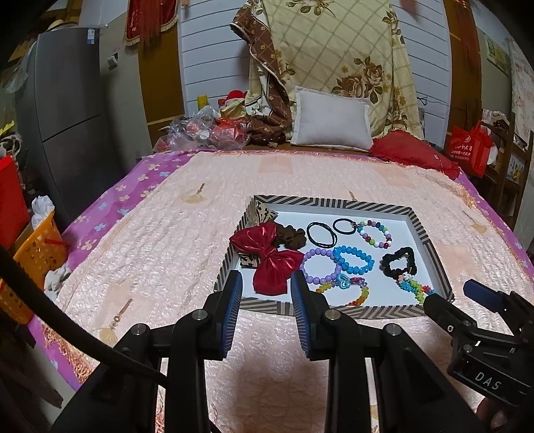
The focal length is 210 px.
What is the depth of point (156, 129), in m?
1.188
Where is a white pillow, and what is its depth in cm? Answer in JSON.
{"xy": [327, 119], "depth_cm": 88.4}
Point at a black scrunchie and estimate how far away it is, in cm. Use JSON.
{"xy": [407, 251], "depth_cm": 28.5}
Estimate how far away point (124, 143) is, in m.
1.291
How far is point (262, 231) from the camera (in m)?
0.302
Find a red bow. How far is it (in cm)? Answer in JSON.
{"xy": [277, 266], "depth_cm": 27.8}
